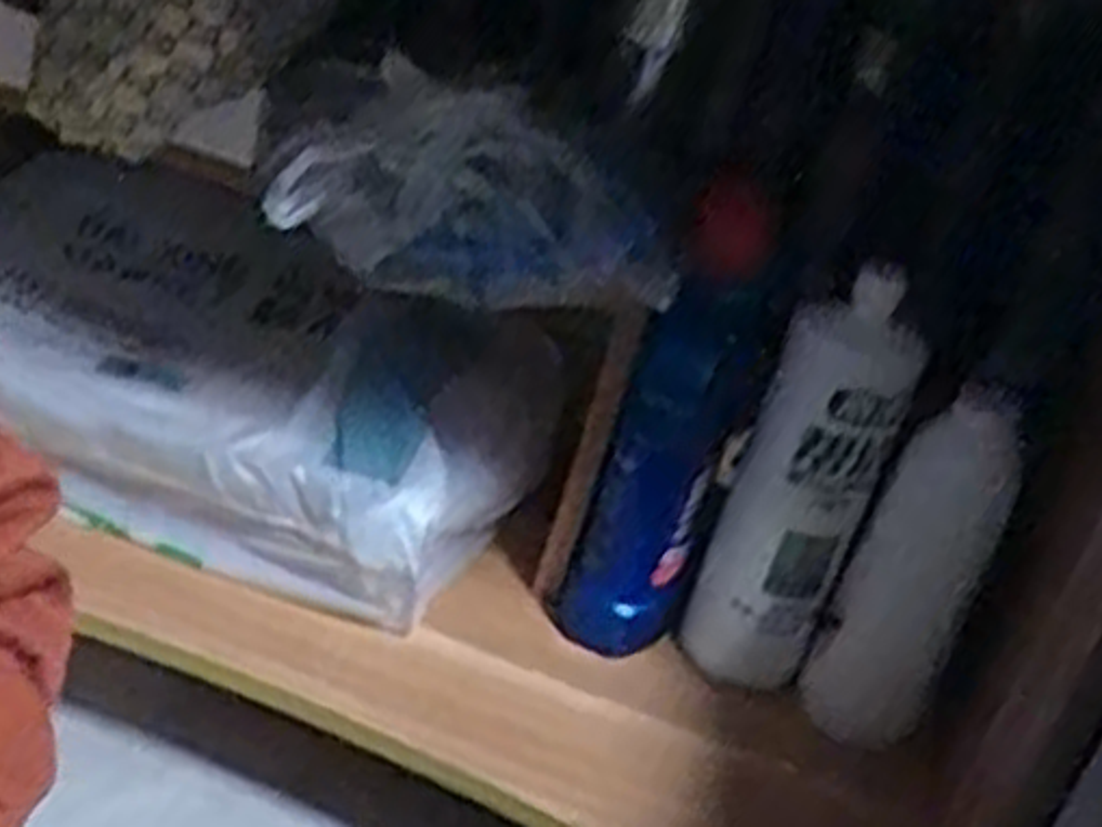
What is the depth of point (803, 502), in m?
0.80
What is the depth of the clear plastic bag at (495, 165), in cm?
78.6
